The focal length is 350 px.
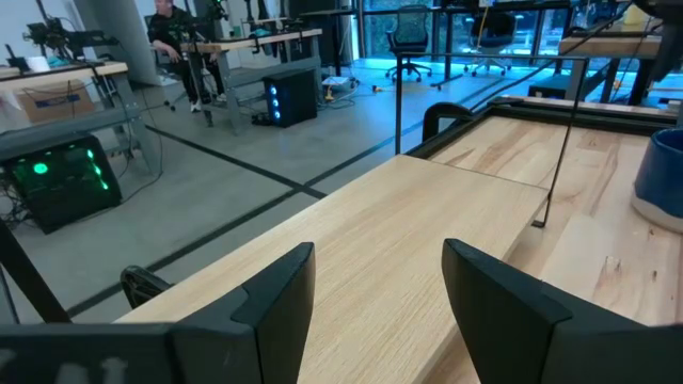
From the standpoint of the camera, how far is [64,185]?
2175 mm

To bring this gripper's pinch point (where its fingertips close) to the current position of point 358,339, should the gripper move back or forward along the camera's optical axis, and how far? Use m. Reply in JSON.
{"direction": "forward", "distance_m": 0.117}

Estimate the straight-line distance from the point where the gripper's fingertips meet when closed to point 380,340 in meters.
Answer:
0.14

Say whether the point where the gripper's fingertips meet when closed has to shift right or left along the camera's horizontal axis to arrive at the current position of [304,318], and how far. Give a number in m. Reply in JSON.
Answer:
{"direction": "left", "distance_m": 0.021}

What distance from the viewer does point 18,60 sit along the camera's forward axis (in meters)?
2.17

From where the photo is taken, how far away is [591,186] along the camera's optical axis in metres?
0.47

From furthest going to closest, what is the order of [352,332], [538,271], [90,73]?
[90,73] > [538,271] > [352,332]

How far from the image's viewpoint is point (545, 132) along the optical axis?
65.1 cm

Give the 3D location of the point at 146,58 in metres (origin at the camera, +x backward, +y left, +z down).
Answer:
(-5.003, 2.896, -2.014)

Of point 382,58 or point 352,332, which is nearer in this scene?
point 352,332

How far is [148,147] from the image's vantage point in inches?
111.26

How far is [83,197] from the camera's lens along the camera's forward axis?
2.27 m

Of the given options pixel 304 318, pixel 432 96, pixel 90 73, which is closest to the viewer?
pixel 304 318

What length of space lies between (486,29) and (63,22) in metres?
4.57

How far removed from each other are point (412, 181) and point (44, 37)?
3.10m

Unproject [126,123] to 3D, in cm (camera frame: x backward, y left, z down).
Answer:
(-263.2, 167.8, -55.9)

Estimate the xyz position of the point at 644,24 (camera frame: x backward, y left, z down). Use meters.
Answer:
(-1.986, -1.734, -0.997)

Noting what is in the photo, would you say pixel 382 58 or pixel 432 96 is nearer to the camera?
pixel 432 96

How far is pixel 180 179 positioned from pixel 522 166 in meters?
2.69

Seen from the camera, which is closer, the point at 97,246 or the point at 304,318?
the point at 304,318

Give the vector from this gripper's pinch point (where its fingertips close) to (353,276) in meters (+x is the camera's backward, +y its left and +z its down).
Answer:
(-0.169, 0.003, 0.046)

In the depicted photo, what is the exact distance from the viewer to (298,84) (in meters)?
3.58

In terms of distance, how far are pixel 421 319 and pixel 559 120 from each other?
0.64 m

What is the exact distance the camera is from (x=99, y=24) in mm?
4974

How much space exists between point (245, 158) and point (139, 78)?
3.55 metres

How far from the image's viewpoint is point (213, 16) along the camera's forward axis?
329.2 centimetres

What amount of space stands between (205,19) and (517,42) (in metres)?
3.82
